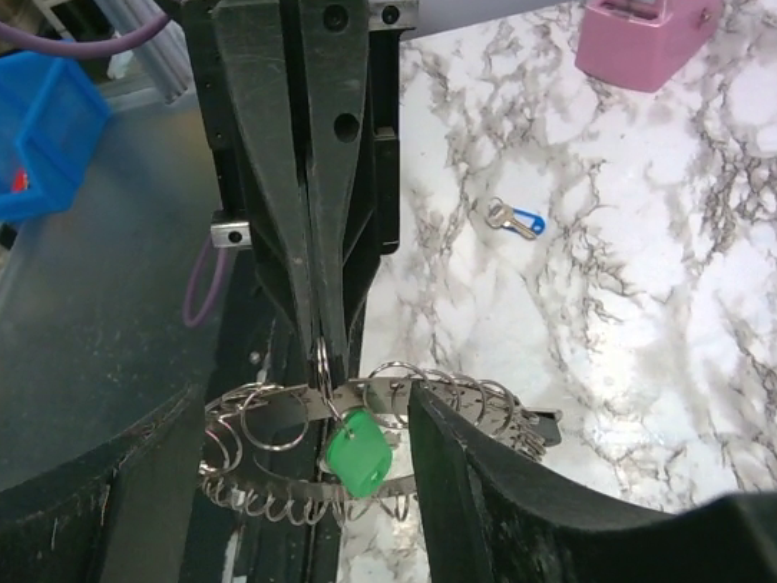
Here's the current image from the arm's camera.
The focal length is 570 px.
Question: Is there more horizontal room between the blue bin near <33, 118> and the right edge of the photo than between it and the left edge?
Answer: yes

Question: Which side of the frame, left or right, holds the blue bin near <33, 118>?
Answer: left

